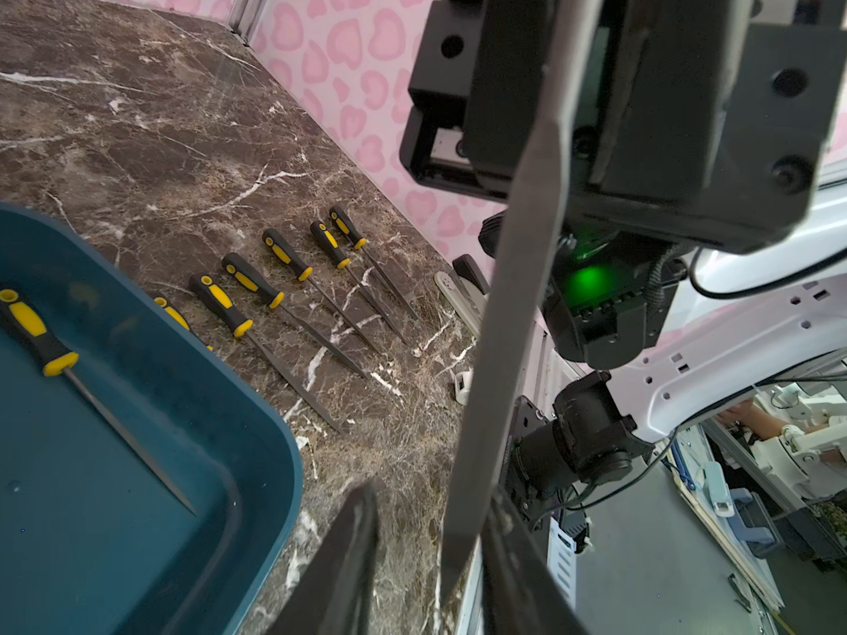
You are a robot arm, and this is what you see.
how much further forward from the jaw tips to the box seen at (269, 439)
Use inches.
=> The box seen at (269, 439) is 4.6 inches ahead.
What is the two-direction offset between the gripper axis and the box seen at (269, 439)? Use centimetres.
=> You'd move 10.0 centimetres to the left and 10.5 centimetres down.
